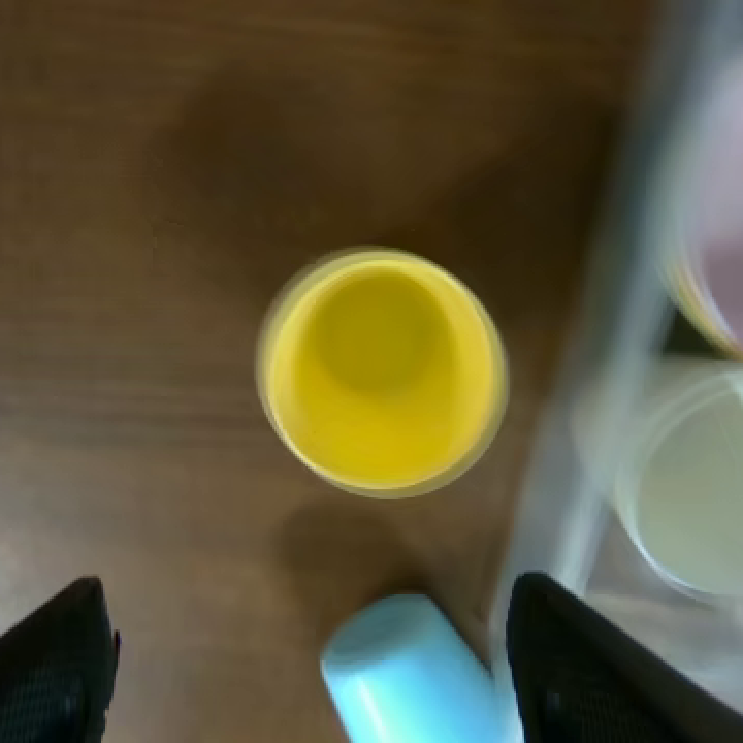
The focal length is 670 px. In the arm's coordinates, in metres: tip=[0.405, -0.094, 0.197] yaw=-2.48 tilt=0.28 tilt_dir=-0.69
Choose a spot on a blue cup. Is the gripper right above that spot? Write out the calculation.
Blue cup: at (409, 684)
Going straight down, the gripper lands at: (346, 368)
Error right in the picture ~ 0.029 m
Error up in the picture ~ -0.125 m
Picture right, in the arm's axes = (cos(yaw), sin(yaw)) = (cos(-2.48), sin(-2.48)) = (-0.789, -0.614)
Picture up, in the arm's axes = (-sin(yaw), cos(yaw)) = (0.614, -0.789)
Move = error right * picture right + error up * picture up = 0.029 * (-0.789, -0.614) + (-0.125) * (0.614, -0.789) = (-0.100, 0.081) m
New position = tip + move = (0.405, -0.094) + (-0.100, 0.081) = (0.305, -0.013) m
Distance to move = sqrt((-0.100)**2 + 0.081**2) = 0.129 m
Lined up (within 0.02 m)? 0.129 >= 0.02, so no
